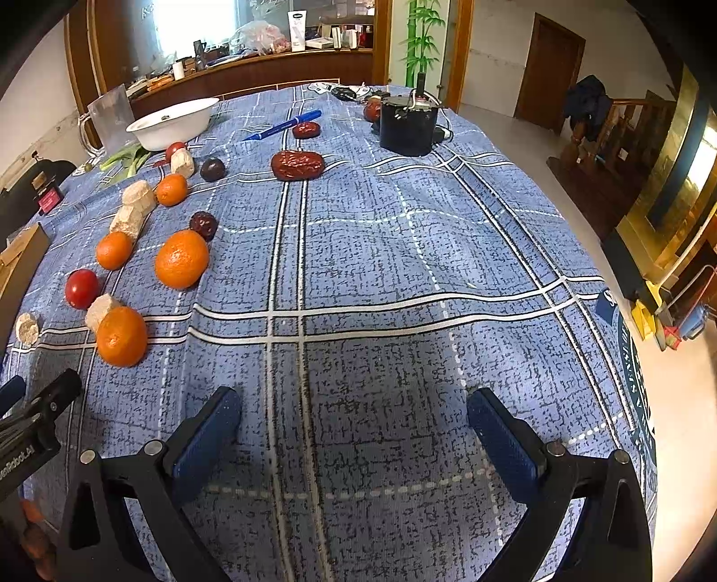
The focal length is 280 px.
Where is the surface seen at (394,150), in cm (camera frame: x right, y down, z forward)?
(4.0, -16.0, 24.2)

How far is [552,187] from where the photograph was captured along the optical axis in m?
1.739

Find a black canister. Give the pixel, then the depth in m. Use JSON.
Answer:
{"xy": [409, 126], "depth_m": 0.212}

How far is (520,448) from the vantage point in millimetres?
64

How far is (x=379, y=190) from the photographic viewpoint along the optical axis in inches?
7.51

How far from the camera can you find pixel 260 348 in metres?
0.126

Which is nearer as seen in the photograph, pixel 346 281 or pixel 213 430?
pixel 213 430

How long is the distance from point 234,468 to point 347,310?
9.2 cm

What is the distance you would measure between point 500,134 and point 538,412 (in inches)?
133.33

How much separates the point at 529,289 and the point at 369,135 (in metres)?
0.248

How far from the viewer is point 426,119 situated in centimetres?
20.8

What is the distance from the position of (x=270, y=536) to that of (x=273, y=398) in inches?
2.44

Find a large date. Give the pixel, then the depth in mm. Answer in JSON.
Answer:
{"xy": [297, 164], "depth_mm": 195}

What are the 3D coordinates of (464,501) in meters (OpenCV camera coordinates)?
(0.044, 0.078, 0.084)

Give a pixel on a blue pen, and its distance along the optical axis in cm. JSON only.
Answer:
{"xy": [285, 126], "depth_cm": 28.9}

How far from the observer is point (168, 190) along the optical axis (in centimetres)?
18.7

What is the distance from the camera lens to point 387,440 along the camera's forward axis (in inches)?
4.04

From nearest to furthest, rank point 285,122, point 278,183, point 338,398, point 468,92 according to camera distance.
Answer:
point 338,398, point 278,183, point 285,122, point 468,92

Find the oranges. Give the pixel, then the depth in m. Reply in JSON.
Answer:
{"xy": [122, 337], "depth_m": 0.103}

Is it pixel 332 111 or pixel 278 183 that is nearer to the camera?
pixel 278 183

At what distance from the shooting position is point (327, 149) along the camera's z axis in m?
0.247
